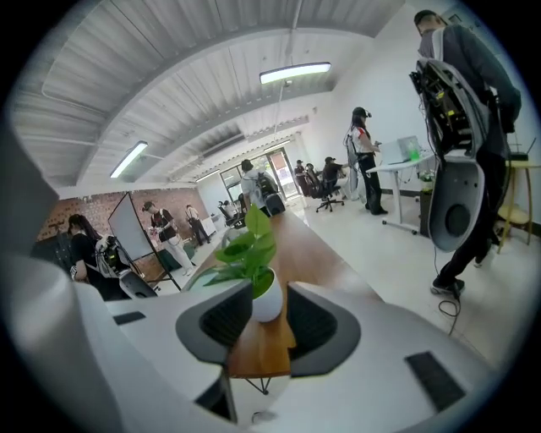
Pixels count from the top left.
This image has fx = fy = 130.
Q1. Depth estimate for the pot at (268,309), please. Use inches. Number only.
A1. 8.1

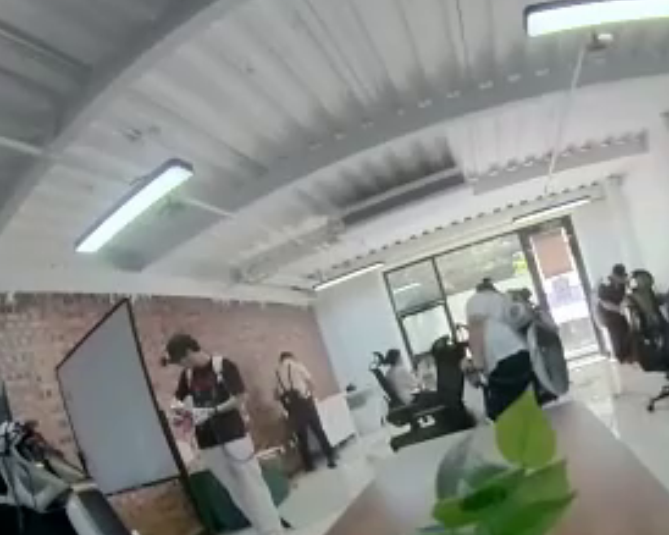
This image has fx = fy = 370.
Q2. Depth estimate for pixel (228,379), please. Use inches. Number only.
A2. 113.1

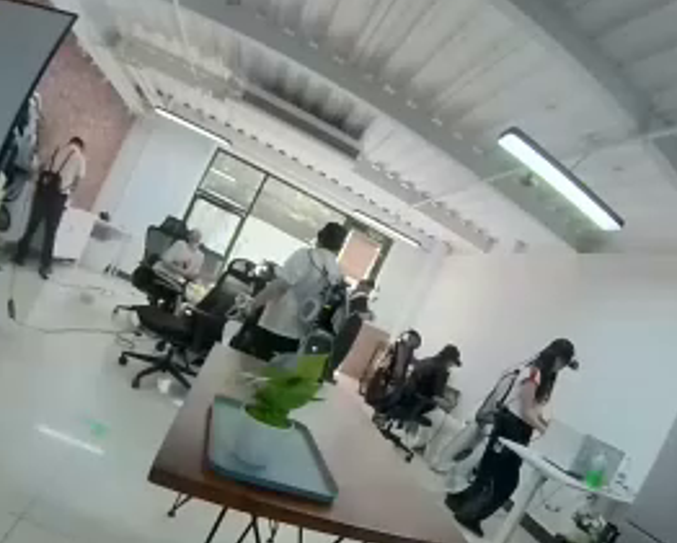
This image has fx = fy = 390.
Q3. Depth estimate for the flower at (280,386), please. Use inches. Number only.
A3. 24.8

